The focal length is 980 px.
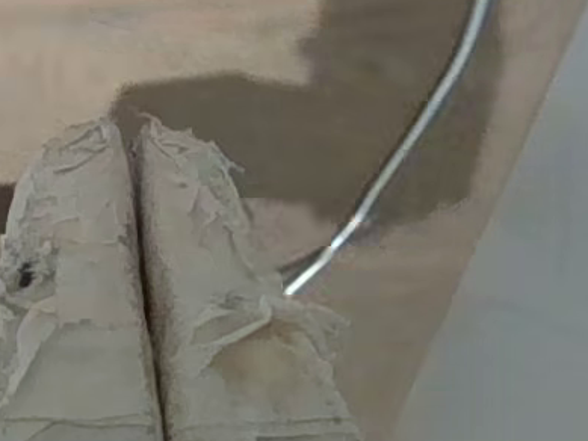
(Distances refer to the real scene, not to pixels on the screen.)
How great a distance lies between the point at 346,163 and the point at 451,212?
0.101 metres

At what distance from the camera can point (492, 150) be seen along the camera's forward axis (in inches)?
30.00

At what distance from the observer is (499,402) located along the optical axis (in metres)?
0.797

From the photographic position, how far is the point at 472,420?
32.78 inches

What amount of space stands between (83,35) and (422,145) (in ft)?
0.864

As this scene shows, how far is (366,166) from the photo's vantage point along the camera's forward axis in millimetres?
740

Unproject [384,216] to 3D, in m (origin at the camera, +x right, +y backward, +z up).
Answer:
(0.064, -0.777, 0.002)

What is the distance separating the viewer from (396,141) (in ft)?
2.407

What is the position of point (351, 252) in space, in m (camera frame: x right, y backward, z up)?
(0.040, -0.793, -0.026)

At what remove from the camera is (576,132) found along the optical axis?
0.719 m

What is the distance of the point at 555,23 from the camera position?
706mm

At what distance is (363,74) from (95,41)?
185 millimetres

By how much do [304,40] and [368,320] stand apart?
0.282m

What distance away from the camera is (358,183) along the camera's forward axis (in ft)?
2.457

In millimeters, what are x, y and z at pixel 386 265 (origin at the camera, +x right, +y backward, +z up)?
(68, -811, -36)

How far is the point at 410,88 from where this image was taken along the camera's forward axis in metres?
0.707
